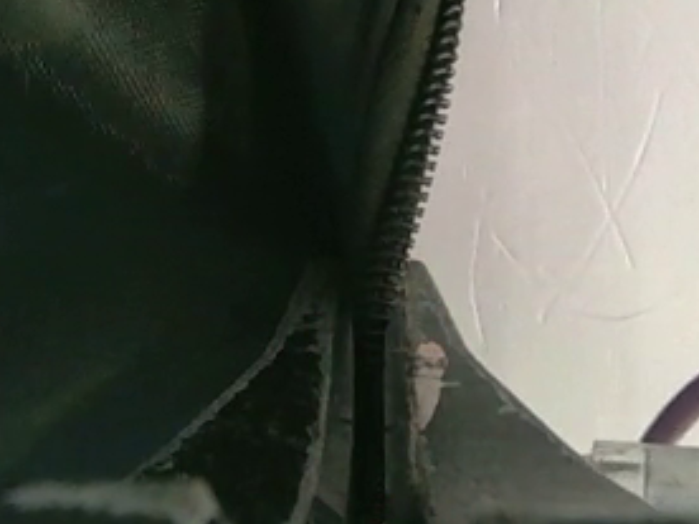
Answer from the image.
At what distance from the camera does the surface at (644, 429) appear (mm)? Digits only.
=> 850
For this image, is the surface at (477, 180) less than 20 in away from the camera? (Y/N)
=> N.
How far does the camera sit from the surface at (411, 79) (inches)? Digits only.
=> 5.4
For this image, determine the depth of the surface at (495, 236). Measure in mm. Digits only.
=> 824
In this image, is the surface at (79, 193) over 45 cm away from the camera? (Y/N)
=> N.
